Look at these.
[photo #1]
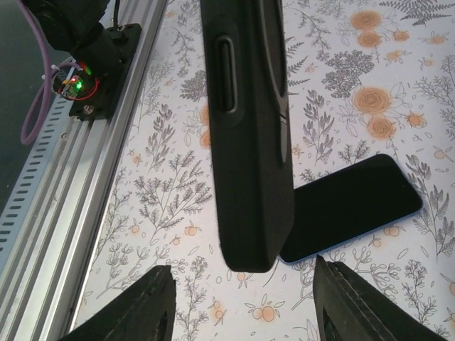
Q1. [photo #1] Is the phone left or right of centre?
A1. right

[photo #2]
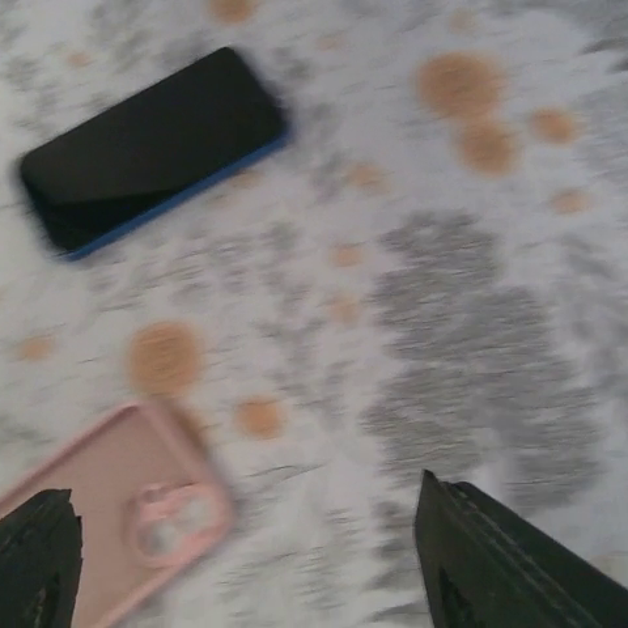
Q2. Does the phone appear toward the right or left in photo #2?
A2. left

